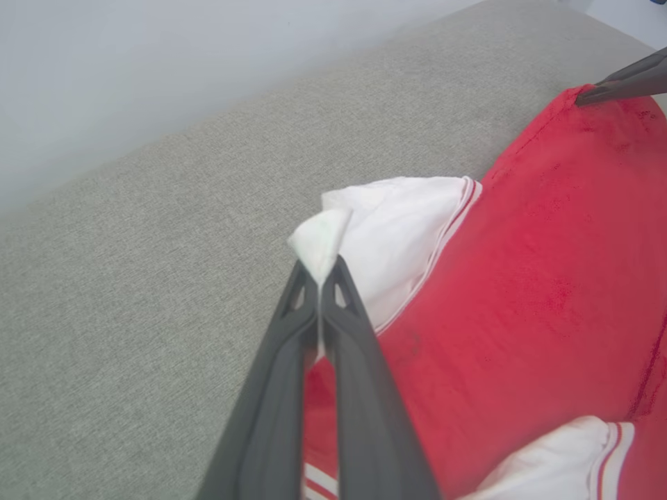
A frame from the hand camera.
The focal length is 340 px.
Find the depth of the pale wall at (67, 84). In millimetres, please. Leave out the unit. 397
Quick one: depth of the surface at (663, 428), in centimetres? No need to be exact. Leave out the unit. 20
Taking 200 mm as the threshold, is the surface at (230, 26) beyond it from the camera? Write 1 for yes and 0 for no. 1
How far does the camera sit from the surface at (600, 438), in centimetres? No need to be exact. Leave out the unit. 20
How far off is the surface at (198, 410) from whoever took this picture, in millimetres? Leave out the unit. 208
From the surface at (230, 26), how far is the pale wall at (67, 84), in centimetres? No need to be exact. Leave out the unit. 22
